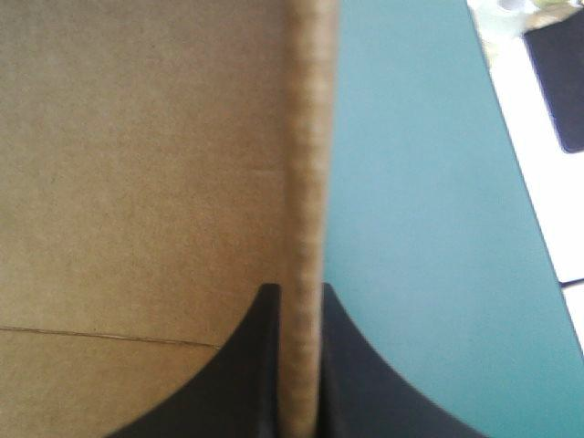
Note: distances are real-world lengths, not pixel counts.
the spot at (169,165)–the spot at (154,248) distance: 3 centimetres.
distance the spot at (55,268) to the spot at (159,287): 4 centimetres.
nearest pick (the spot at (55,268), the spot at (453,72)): The spot at (55,268).
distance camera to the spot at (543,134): 38 centimetres.
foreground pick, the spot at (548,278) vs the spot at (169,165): The spot at (169,165).
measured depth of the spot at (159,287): 18 centimetres.
